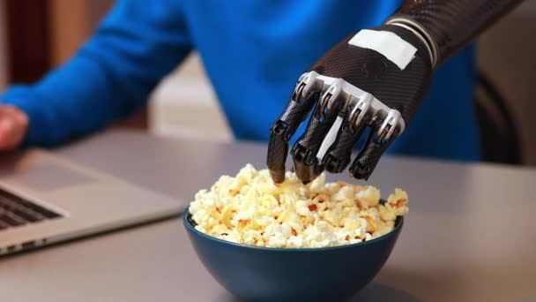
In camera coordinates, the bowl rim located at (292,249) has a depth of 33 inches.
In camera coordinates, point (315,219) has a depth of 34 inches.
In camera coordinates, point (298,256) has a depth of 33 inches.
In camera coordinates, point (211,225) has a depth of 35 inches.
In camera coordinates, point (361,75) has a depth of 35 inches.
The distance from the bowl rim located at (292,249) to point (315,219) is 2 inches.
